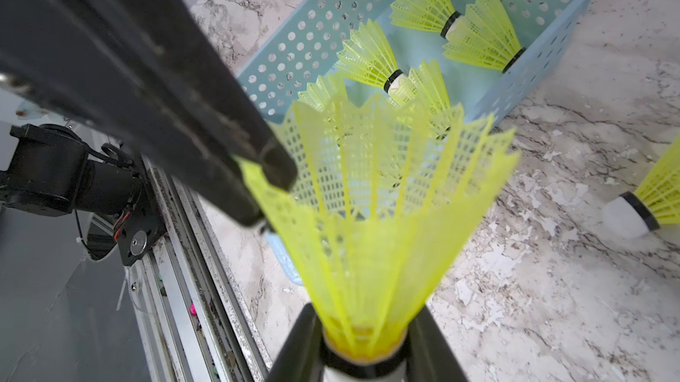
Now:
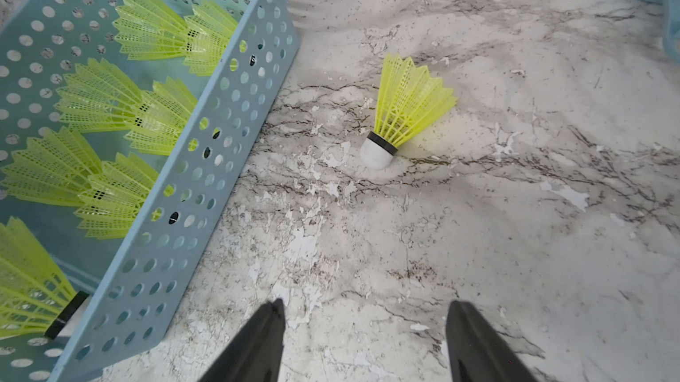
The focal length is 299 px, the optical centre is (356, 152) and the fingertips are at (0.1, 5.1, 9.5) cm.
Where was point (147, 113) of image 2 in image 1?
[397, 79]
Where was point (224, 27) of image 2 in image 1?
[497, 21]
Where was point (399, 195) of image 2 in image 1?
[632, 273]
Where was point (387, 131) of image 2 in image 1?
[652, 198]
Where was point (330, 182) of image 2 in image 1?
[549, 217]
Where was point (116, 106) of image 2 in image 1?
[376, 67]
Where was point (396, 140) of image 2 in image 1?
[661, 215]
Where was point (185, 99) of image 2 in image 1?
[438, 82]
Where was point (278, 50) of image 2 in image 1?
[546, 60]
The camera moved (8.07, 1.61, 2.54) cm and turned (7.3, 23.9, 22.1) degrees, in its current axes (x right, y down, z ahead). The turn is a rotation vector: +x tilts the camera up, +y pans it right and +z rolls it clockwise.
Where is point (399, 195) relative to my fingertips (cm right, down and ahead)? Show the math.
In image 1: (632, 273)
Lens distortion: small
Corrected for the turn = (632, 273) rotated by (-7.3, -23.9, -22.1) degrees = (489, 213)
Shift in x = 489 − 399 = 90 px
Pixels from centre = 489 − 356 = 133 px
Depth = (focal length × move right − pixels from centre × move ahead) / shift = (299 × 8.07 − 133 × 2.54) / 90 = (2412.93 − 337.82) / 90 = 2075.11 / 90 = 23.1 cm
Right of the camera ≈ 3.3 cm
Down from the camera ≈ 3.1 cm
From the fingertips = (right, down, depth) − fingertips = (3.3, 3.1, 23.1) − (0.1, 5.1, 9.5) = (3.2, -2.0, 13.6) cm
If I closed now, would that point be between the fingertips? no
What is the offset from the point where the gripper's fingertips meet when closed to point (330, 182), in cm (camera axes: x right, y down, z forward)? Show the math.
In image 1: (549, 217)
Lens distortion: small
Corrected for the turn = (549, 217) rotated by (-7.3, -23.9, -22.1) degrees = (422, 198)
Shift in x = 422 − 330 = 92 px
Pixels from centre = 422 − 356 = 66 px
Depth = (focal length × move right − pixels from centre × move ahead) / shift = (299 × 8.07 − 66 × 2.54) / 92 = (2412.93 − 167.64) / 92 = 2245.29 / 92 = 24.4 cm
Right of the camera ≈ -2.1 cm
Down from the camera ≈ 2.2 cm
From the fingertips = (right, down, depth) − fingertips = (-2.1, 2.2, 24.4) − (0.1, 5.1, 9.5) = (-2.2, -2.9, 14.9) cm
If I closed now, would that point be between the fingertips? no
